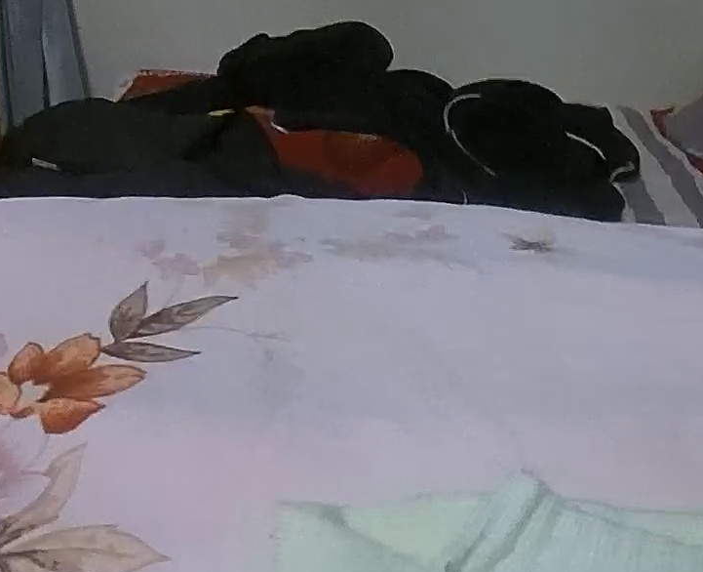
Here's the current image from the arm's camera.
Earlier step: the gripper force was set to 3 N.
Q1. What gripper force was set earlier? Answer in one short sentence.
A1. The gripper force was set to 3 N.

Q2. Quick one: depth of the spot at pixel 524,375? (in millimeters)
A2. Maybe 235 millimetres.

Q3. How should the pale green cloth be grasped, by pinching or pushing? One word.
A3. Pinching

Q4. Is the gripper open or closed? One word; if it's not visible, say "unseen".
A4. Unseen

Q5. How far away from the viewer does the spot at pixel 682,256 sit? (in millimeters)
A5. It's 323 millimetres away.

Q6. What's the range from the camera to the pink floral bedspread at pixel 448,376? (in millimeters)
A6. The depth is 234 millimetres.

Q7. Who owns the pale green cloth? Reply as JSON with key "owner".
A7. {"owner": "can't tell from the photo"}

